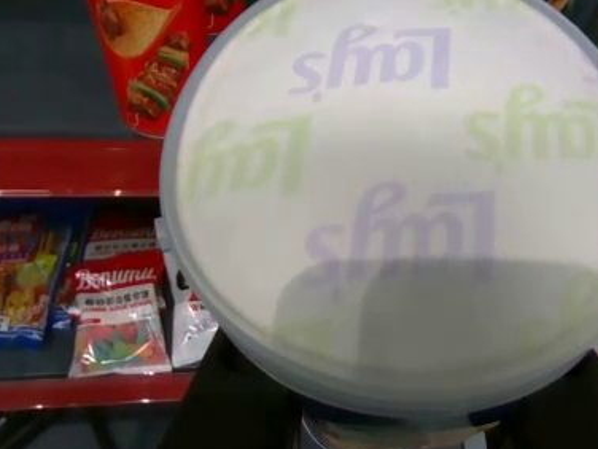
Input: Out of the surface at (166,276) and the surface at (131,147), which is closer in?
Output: surface at (131,147)
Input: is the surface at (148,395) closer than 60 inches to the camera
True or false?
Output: true
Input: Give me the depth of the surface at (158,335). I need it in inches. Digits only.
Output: 28.0
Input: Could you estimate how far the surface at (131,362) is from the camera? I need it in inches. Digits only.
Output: 27.5
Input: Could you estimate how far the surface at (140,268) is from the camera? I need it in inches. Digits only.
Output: 29.2
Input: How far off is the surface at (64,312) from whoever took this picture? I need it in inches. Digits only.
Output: 29.0
